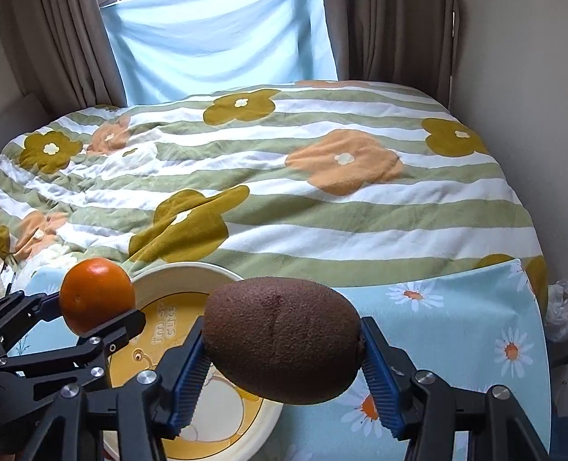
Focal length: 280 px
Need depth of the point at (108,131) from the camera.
roughly 982 mm
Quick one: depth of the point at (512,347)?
roughly 187 mm
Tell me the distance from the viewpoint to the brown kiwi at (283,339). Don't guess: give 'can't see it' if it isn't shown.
roughly 85 mm
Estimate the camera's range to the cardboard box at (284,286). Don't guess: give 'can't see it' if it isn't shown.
can't see it
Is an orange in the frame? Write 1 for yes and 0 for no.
1
